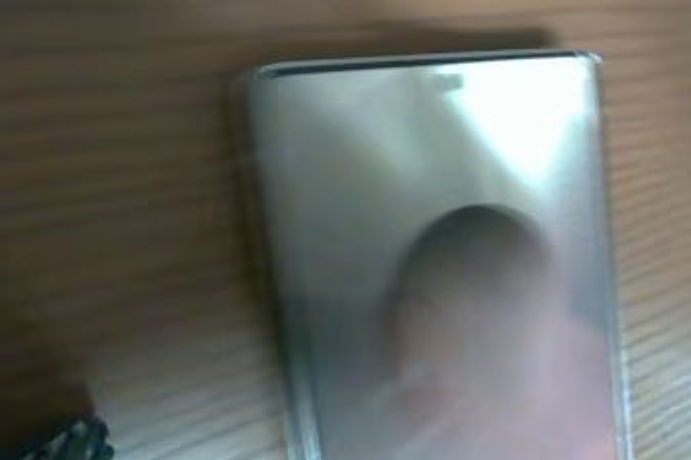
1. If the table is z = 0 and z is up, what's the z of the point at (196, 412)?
~0.0 centimetres
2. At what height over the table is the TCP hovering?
~2.7 centimetres
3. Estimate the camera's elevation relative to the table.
~10.4 centimetres
